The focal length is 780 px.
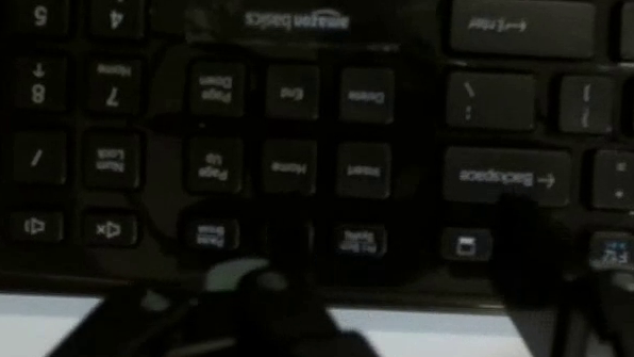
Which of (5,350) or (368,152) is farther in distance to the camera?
(5,350)

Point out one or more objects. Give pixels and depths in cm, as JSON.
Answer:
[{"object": "Home key", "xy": [288, 171], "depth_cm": 20.0}, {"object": "Delete key", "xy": [366, 96], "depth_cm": 20.0}, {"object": "Backspace key", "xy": [506, 178], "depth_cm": 20.4}, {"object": "Insert key", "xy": [364, 171], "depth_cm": 20.2}]

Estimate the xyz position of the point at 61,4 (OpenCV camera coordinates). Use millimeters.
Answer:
(-65, -44, 193)

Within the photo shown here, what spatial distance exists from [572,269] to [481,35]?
79mm

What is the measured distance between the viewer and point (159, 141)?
19.9 centimetres

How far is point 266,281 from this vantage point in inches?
4.94

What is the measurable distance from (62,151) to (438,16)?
0.10 m

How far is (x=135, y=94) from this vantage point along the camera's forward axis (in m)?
0.20

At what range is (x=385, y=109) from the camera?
0.20 metres

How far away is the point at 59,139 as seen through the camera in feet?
0.64

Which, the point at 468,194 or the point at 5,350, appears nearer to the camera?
the point at 468,194

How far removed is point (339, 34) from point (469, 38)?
0.107 ft

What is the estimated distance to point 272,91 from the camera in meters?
0.20

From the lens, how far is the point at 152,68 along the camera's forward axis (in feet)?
0.65

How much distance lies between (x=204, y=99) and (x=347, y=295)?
63mm

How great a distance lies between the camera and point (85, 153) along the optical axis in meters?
0.20

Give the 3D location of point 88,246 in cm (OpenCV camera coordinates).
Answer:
(-6.0, 1.8, 20.0)
